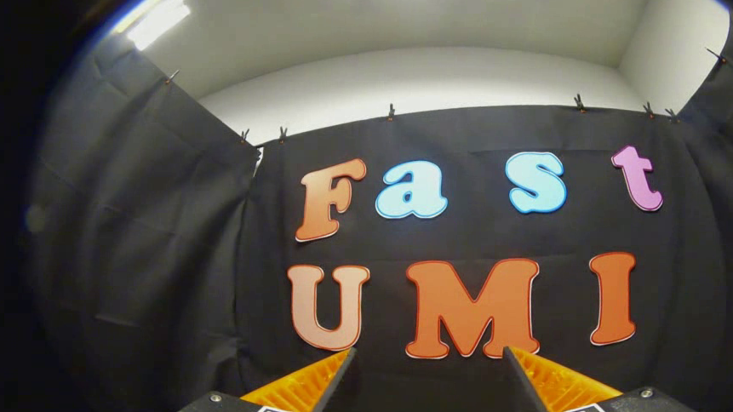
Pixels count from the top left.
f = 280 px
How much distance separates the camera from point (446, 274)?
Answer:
It's 69.8 cm away.
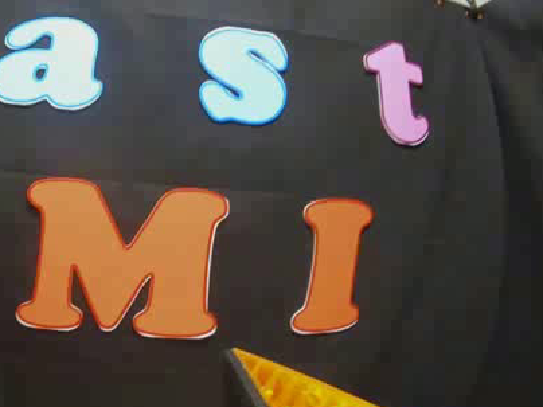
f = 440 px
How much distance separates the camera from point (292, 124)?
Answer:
It's 88.0 cm away.
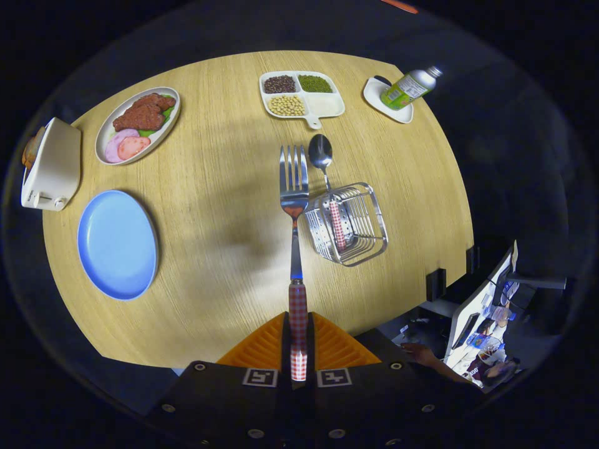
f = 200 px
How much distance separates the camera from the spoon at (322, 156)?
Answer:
It's 25.4 cm away.
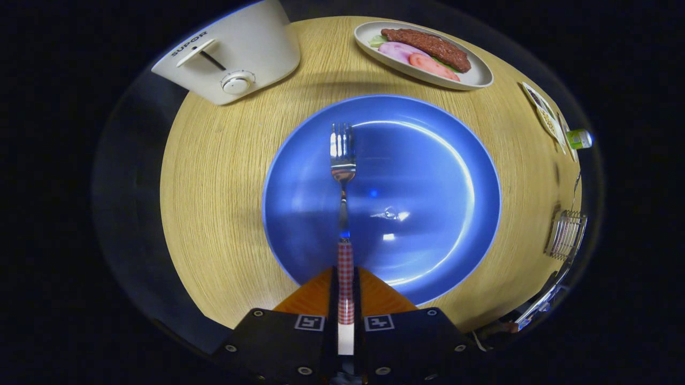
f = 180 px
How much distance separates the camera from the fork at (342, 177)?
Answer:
It's 13.8 cm away.
